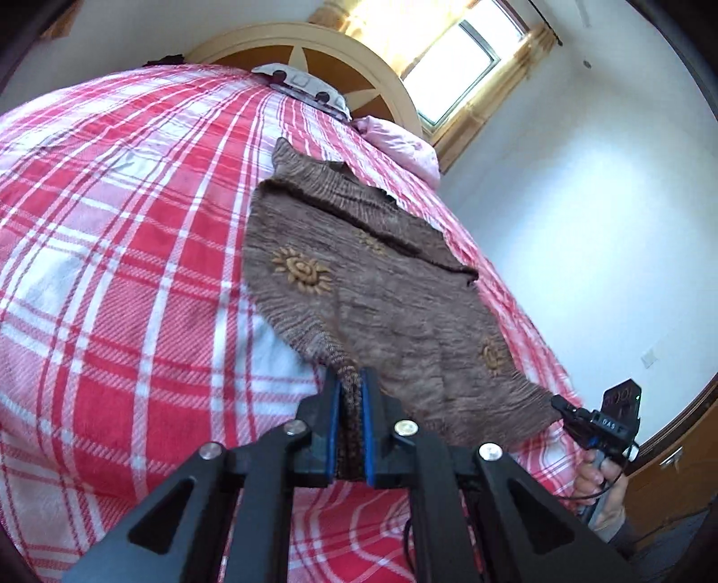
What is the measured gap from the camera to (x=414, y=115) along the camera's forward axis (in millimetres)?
1557

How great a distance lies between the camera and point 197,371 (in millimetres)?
128

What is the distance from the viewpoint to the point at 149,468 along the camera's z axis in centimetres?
8.2

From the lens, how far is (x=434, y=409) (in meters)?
0.212

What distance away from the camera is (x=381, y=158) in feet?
3.546

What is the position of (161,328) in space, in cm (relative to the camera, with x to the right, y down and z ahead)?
(-10.6, 1.3, 12.6)

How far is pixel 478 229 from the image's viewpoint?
82.55 inches

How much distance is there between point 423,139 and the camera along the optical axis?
1.724m

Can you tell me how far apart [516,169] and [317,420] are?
2568 mm

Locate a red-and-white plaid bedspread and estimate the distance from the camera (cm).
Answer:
(135, 269), 13.3 cm

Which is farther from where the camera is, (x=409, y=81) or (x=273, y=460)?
(x=409, y=81)

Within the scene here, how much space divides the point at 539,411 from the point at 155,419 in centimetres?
40.2

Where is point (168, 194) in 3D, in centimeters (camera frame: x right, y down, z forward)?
(-16.1, -9.8, 19.0)

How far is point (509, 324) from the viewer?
0.498m

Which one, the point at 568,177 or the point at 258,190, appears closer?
the point at 258,190

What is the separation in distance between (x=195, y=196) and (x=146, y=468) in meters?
0.224

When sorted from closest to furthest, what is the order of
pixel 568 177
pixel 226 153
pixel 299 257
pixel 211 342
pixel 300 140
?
1. pixel 211 342
2. pixel 299 257
3. pixel 226 153
4. pixel 300 140
5. pixel 568 177

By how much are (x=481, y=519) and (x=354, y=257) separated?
0.912 ft
